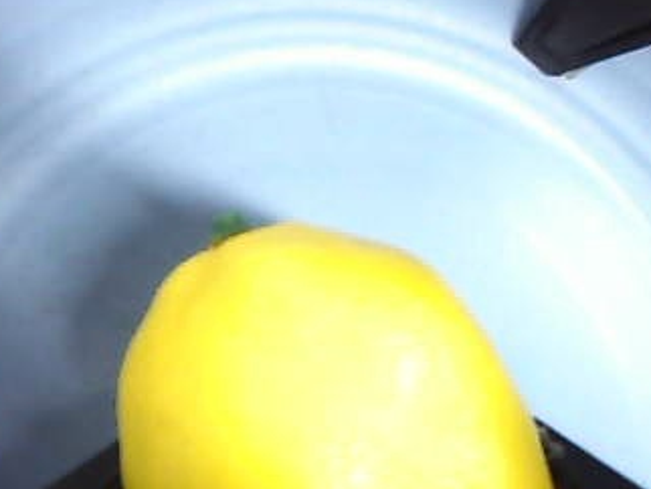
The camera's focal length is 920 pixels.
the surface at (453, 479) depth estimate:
9.4cm
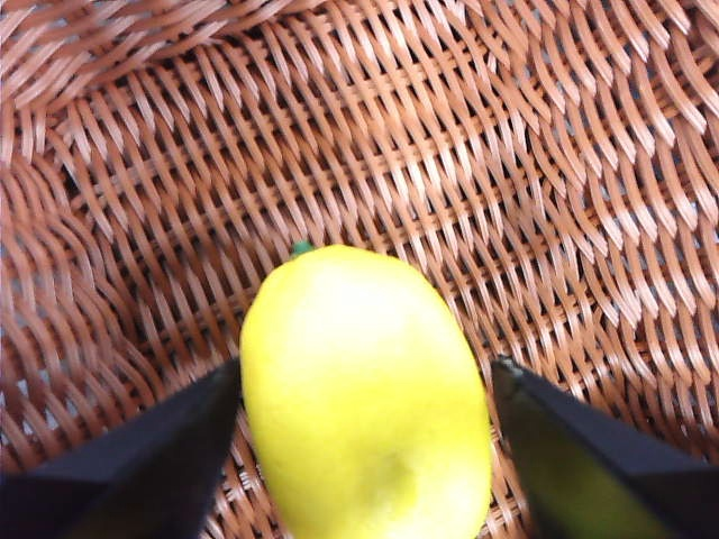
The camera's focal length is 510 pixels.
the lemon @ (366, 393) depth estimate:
10.3cm
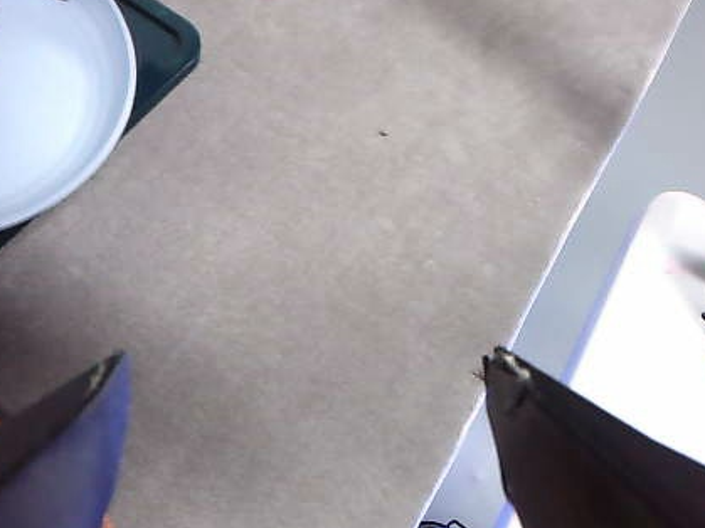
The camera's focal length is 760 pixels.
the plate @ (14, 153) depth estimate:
41.4cm
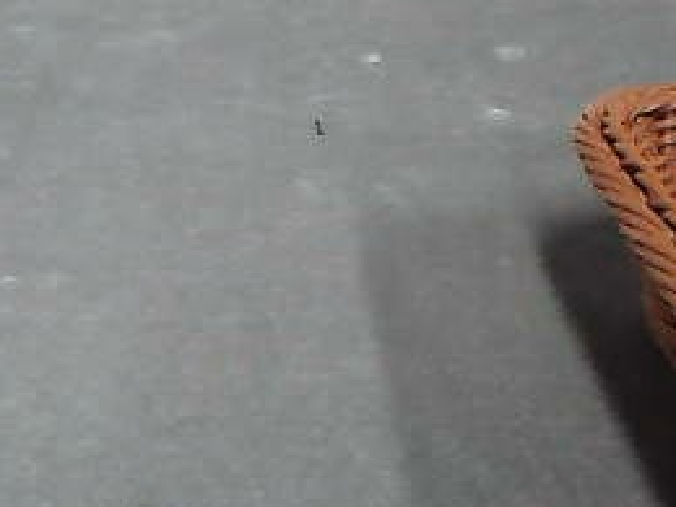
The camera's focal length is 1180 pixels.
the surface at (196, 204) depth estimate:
45.0cm
